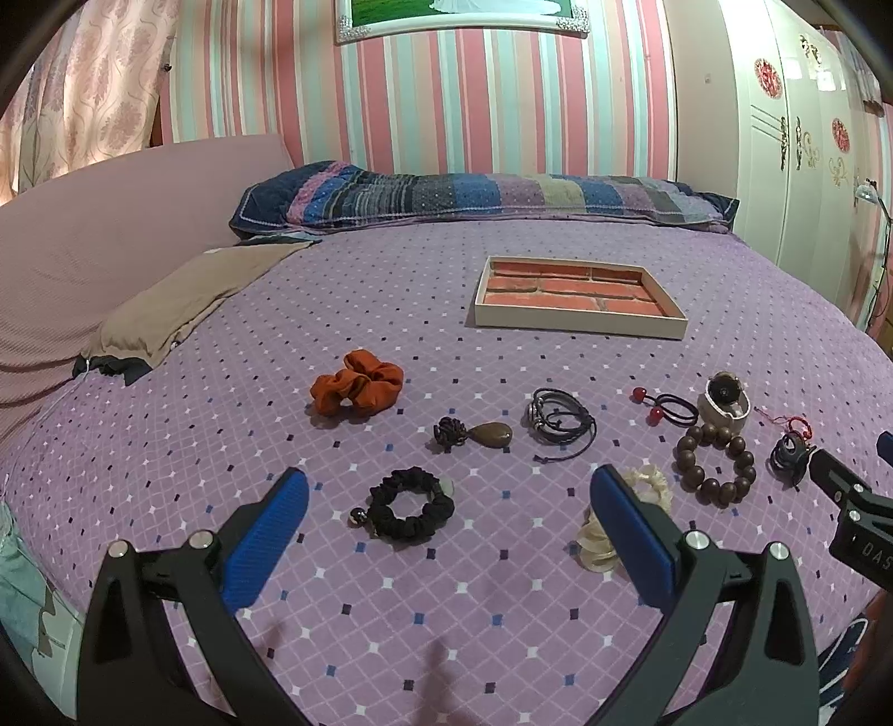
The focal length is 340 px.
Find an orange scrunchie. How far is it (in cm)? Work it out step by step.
Pixel: (373, 384)
Opposite edges: (314, 382), (402, 381)
Apparent size = sqrt((402 - 314)^2 + (382 - 381)^2) = 88 px
Actual size: about 9.0 cm
Distance from the camera = focal length * actual size / apparent size = 340 * 9.0 / 88 = 34.8 cm
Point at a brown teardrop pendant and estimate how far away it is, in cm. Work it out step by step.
Pixel: (494, 434)
Opposite edges: (467, 435), (512, 435)
Apparent size = 512 - 467 = 45 px
Actual size: about 4.0 cm
Distance from the camera = focal length * actual size / apparent size = 340 * 4.0 / 45 = 30.2 cm
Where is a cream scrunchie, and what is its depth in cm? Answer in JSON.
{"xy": [649, 485], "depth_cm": 24.0}
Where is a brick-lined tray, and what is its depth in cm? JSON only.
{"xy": [519, 291], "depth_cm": 59.1}
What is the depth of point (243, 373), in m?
0.426
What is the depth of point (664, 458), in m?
0.266
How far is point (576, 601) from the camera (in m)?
0.183
